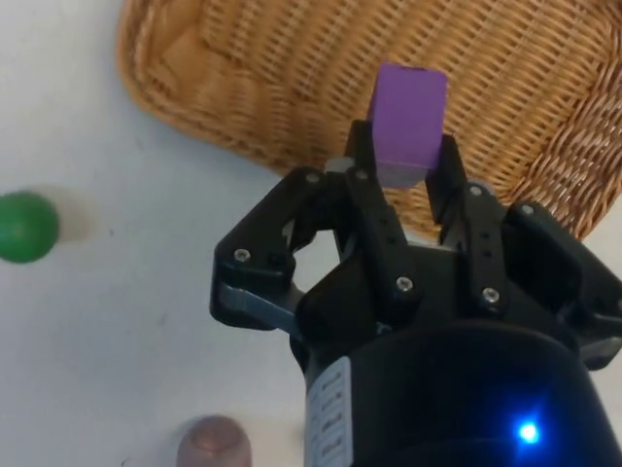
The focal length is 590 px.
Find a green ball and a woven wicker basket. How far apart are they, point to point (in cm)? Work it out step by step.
Green ball: at (29, 218), depth ≈ 36.2 cm
Woven wicker basket: at (262, 78), depth ≈ 34.4 cm
Offset in the image plane ≈ 16.4 cm
Depth offset = 36.2 − 34.4 = 1.8 cm
Straight-line distance = √(offset in the image plane² + depth offset²) = √(16.4² + 1.8²) = 16.5 cm
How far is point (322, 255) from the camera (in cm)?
43.5
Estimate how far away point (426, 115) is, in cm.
21.9
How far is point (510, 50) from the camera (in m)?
0.354
